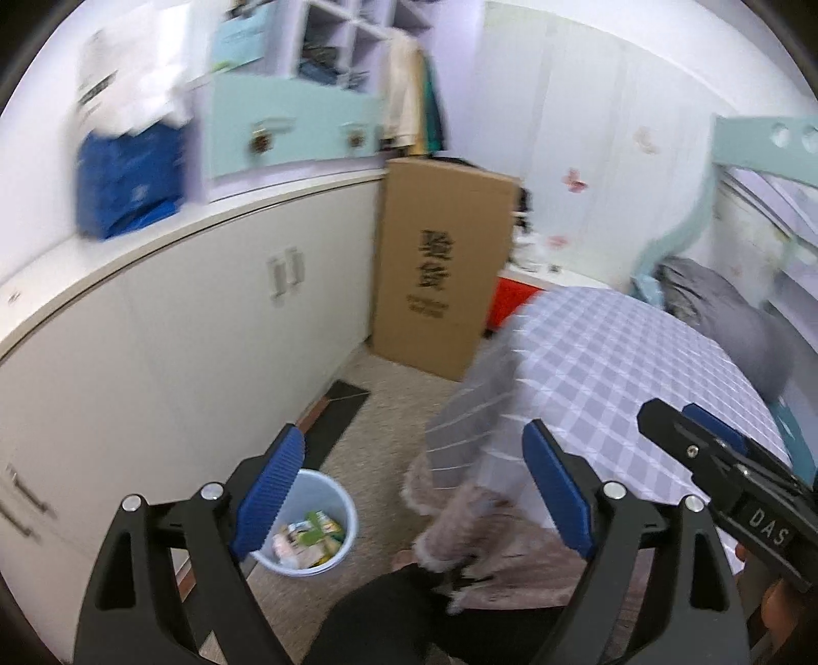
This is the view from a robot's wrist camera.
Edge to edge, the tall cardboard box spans 44 centimetres.
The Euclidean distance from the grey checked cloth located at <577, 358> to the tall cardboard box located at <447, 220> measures 77 centimetres.
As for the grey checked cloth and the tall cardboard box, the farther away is the tall cardboard box.
